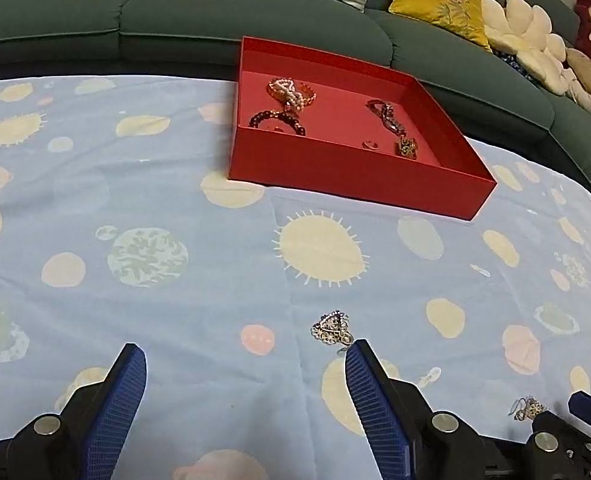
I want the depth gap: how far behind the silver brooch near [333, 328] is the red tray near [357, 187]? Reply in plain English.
The depth gap between the silver brooch near [333, 328] and the farther red tray near [357, 187] is 8.4 cm.
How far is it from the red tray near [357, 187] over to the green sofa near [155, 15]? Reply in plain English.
The distance separating the red tray near [357, 187] and the green sofa near [155, 15] is roughly 76.0 cm.
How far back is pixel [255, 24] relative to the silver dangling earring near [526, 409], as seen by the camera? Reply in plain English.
Along the optical axis, pixel [255, 24] is offset behind the silver dangling earring near [526, 409] by 58.3 cm.
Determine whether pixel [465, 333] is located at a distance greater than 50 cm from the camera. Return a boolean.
false
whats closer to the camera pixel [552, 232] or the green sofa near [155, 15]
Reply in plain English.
Depth-wise, of pixel [552, 232] and the green sofa near [155, 15], the nearer is pixel [552, 232].
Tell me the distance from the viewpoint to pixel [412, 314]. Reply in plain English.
The estimated depth of pixel [412, 314] from the camera is 24.4 cm.
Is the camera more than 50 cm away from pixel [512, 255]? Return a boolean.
false
